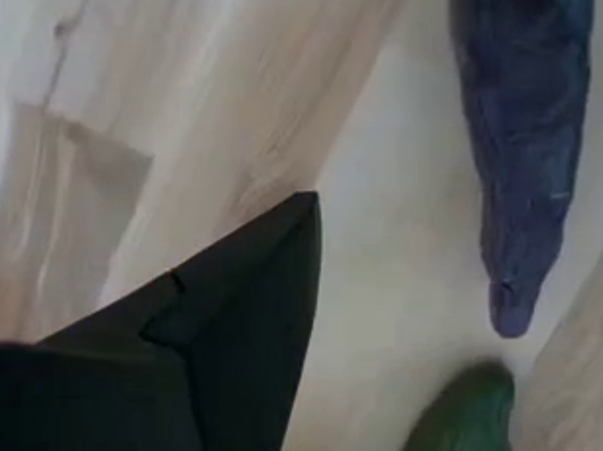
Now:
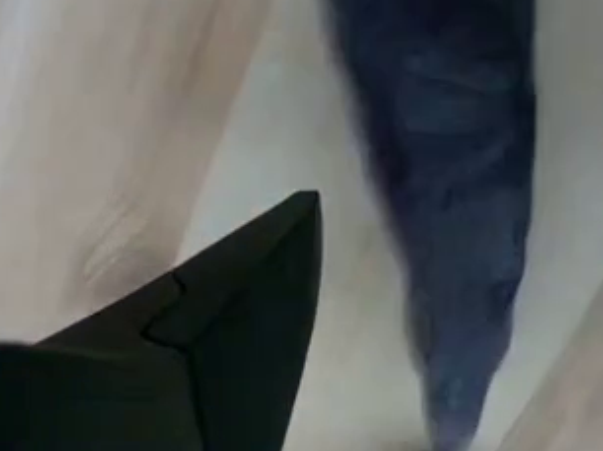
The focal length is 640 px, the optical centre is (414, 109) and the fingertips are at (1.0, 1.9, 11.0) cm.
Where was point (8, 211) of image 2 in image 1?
[193, 150]
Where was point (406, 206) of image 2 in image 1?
[489, 147]
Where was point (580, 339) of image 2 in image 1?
out of view
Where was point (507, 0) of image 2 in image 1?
[567, 11]
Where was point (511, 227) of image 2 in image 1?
[565, 163]
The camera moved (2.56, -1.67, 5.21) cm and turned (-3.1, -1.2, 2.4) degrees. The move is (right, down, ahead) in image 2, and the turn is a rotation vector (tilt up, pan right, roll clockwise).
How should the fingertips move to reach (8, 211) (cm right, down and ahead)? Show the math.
Match in image 1: (193, 150)
Lens distortion: small
Without the rotation = (193, 150) rotated by (3.1, 1.2, -2.4) degrees = (210, 124)
Parallax in x = 210 - 8 = 202 px
Pixels from centre = 210 - 414 = -204 px
Depth = (focal length * move right - pixels from centre * move ahead) / parallax = (640 * 2.56 - (-204) * 5.21) / 202 = (1638.4 - (-1062.84)) / 202 = 2701.24 / 202 = 13.4 cm
Right of the camera = (x - centre x) * depth / focal length = (8 - 414) * 13.4 / 640 = -8.5 cm
Down from the camera = (y - centre y) * depth / focal length = (211 - 109) * 13.4 / 640 = 2.1 cm
Offset = (right, down, depth) - fingertips = (-8.5, 2.1, 13.4) - (1.0, 1.9, 11.0) = (-9.5, 0.2, 2.4) cm
If I closed now, would that point be between the fingertips? no
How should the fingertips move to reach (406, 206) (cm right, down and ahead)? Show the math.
Match in image 1: (489, 147)
Lens distortion: small
Without the rotation = (489, 147) rotated by (3.1, 1.2, -2.4) degrees = (503, 109)
Parallax in x = 503 - 406 = 97 px
Pixels from centre = 503 - 414 = 89 px
Depth = (focal length * move right - pixels from centre * move ahead) / parallax = (640 * 2.56 - 89 * 5.21) / 97 = (1638.4 - 463.69) / 97 = 1174.71 / 97 = 12.1 cm
Right of the camera = (x - centre x) * depth / focal length = (406 - 414) * 12.1 / 640 = -0.2 cm
Down from the camera = (y - centre y) * depth / focal length = (206 - 109) * 12.1 / 640 = 1.8 cm
Offset = (right, down, depth) - fingertips = (-0.2, 1.8, 12.1) - (1.0, 1.9, 11.0) = (-1.2, -0.1, 1.1) cm
If I closed now, would that point be between the fingertips? maybe
